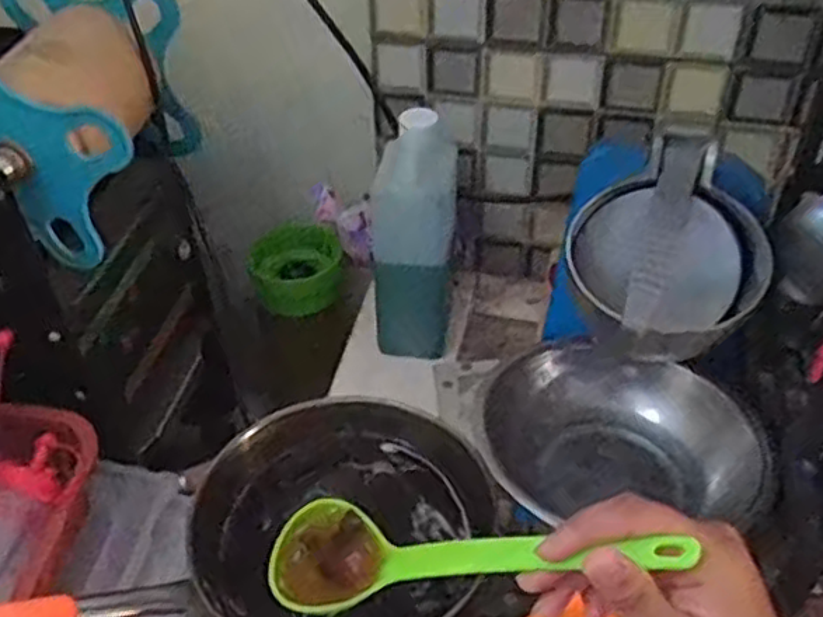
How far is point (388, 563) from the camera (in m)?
0.383
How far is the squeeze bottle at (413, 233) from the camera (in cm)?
73.7
